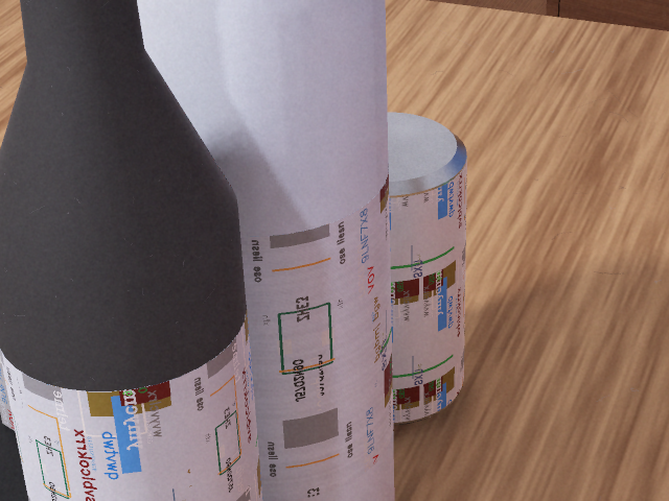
The estimated depth of the surface at (x=249, y=353) from the camera is 46.4 cm.
Given the surface at (x=108, y=493) and the surface at (x=446, y=234), the farther one from the lens is the surface at (x=446, y=234).
The straight-line distance between the surface at (x=405, y=211) and the surface at (x=249, y=353) is 13.5 cm.
Of the surface at (x=396, y=310) and the surface at (x=90, y=184), the one in front from the camera's view is the surface at (x=90, y=184).
The surface at (x=90, y=184) and the surface at (x=386, y=162) are 13.6 cm apart.
Along the camera's viewing axis, the surface at (x=386, y=162) is 50.8 cm out.
Measured point to point, the surface at (x=396, y=310) and the surface at (x=446, y=234) are 3.8 cm apart.
The surface at (x=405, y=211) is at a depth of 57.8 cm.
